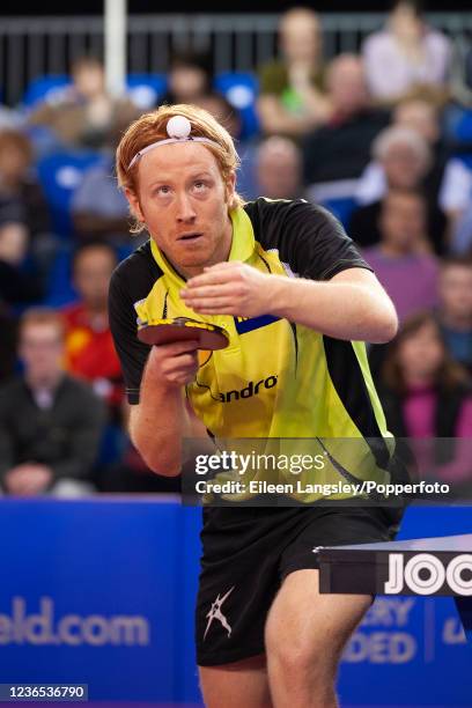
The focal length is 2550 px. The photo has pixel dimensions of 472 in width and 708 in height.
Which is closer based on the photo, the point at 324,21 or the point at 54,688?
the point at 54,688

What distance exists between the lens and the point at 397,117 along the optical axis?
52.8 feet

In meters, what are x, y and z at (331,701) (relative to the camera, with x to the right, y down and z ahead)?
(0.22, 0.78, 5.75)

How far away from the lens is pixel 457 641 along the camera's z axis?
31.7ft

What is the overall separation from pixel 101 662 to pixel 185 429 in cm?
355

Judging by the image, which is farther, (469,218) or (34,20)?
(34,20)

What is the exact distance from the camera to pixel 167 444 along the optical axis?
6.41m

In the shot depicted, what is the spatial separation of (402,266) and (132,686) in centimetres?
460

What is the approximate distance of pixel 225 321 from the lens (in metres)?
6.21

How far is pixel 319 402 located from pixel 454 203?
9.29 meters

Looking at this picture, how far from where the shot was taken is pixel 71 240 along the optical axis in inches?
688

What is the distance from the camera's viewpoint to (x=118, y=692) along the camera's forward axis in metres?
9.64

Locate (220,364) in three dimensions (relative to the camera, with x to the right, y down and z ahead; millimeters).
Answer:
(-38, 27, 6254)

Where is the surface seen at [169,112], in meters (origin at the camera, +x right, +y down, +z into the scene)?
(-0.16, -0.57, 6.03)

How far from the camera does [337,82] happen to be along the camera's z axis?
1637 cm

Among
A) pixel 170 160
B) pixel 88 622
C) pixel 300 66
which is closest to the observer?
pixel 170 160

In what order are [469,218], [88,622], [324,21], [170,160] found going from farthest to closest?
[324,21]
[469,218]
[88,622]
[170,160]

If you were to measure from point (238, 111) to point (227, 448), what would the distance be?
42.7ft

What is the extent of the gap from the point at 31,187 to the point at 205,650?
10.5 m

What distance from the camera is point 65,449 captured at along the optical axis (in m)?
12.6

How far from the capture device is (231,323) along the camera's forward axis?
6.21m

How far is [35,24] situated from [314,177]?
7.41 m
